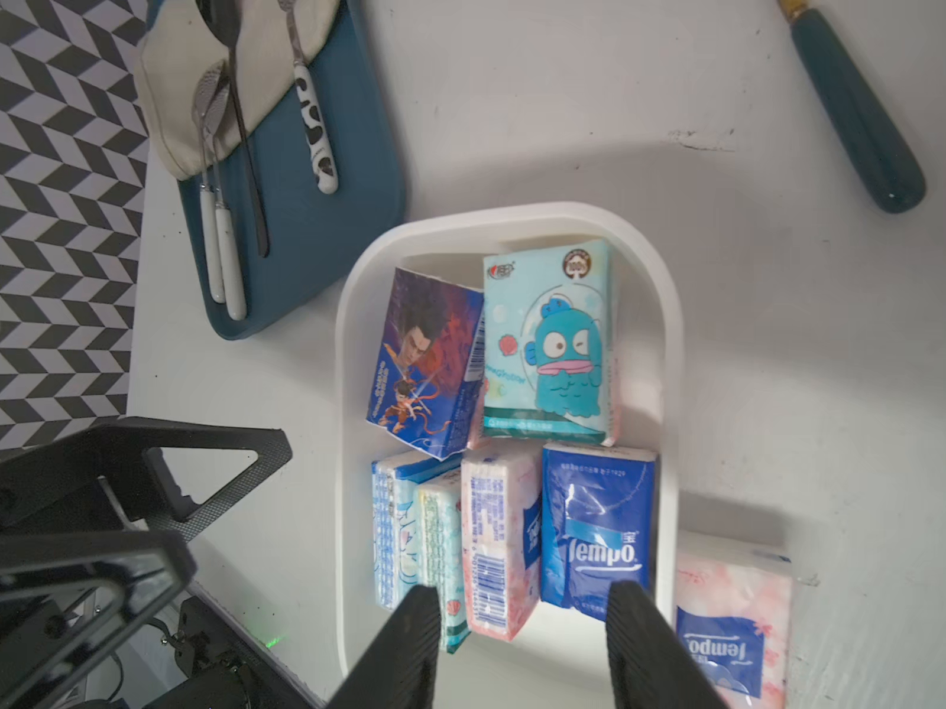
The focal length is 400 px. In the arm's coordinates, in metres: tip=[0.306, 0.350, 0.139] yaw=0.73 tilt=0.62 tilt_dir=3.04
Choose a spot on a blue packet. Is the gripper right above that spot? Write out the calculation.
Blue packet: at (598, 498)
Spot straight below the gripper: (578, 497)
Offset right in the image ≈ 0.008 m
Offset up in the image ≈ 0.001 m
Image right, in the arm's axes = (cos(yaw), sin(yaw)) = (cos(0.73), sin(0.73)) = (0.745, 0.667)
Image up, in the arm's axes = (-sin(yaw), cos(yaw)) = (-0.667, 0.745)
Move = offset right × image right + offset up × image up = 0.008 × (0.745, 0.667) + 0.001 × (-0.667, 0.745) = (0.005, 0.006) m
Target = tip + move = (0.306, 0.350) + (0.005, 0.006) = (0.311, 0.356) m
Distance to move = √(0.005² + 0.006²) = 0.008 m
Lined up (within 0.02 m)? 0.008 < 0.02, so yes
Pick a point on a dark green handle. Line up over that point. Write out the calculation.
Dark green handle: at (881, 156)
Spot straight below the gripper: (578, 497)
Offset right in the image ≈ 0.101 m
Offset up in the image ≈ 0.122 m
Image right, in the arm's axes = (cos(yaw), sin(yaw)) = (cos(0.73), sin(0.73)) = (0.745, 0.667)
Image up, in the arm's axes = (-sin(yaw), cos(yaw)) = (-0.667, 0.745)
Move = offset right × image right + offset up × image up = 0.101 × (0.745, 0.667) + 0.122 × (-0.667, 0.745) = (-0.006, 0.158) m
Target = tip + move = (0.306, 0.350) + (-0.006, 0.158) = (0.300, 0.508) m
Distance to move = √((-0.006)² + 0.158²) = 0.158 m
Lined up already (within 0.02 m)? 0.158 ≥ 0.02, so no
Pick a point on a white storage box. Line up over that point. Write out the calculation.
White storage box: at (550, 670)
Spot straight below the gripper: (578, 497)
Offset right in the image ≈ -0.026 m
Offset up in the image ≈ -0.107 m
Image right, in the arm's axes = (cos(yaw), sin(yaw)) = (cos(0.73), sin(0.73)) = (0.745, 0.667)
Image up, in the arm's axes = (-sin(yaw), cos(yaw)) = (-0.667, 0.745)
Move = offset right × image right + offset up × image up = -0.026 × (0.745, 0.667) + (-0.107) × (-0.667, 0.745) = (0.052, -0.097) m
Target = tip + move = (0.306, 0.350) + (0.052, -0.097) = (0.358, 0.253) m
Distance to move = √(0.052² + (-0.097)²) = 0.110 m
Lined up already (within 0.02 m)? 0.110 ≥ 0.02, so no
